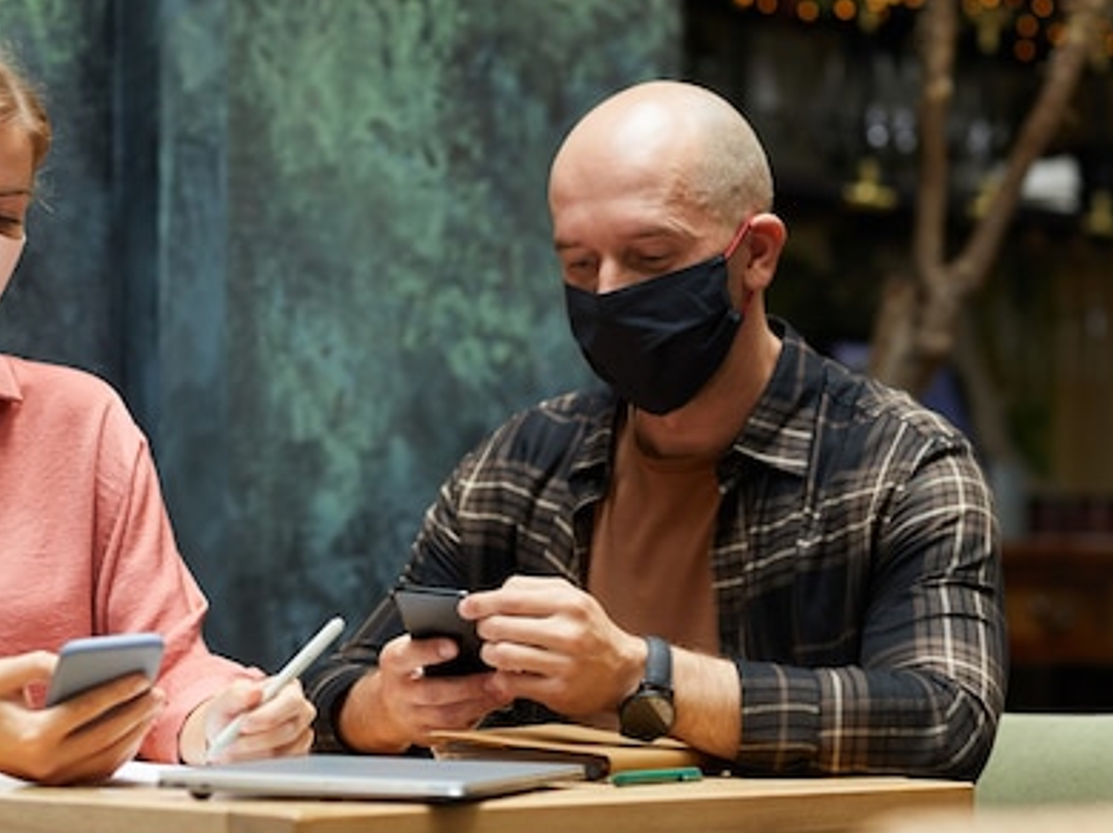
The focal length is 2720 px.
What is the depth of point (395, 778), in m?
1.974
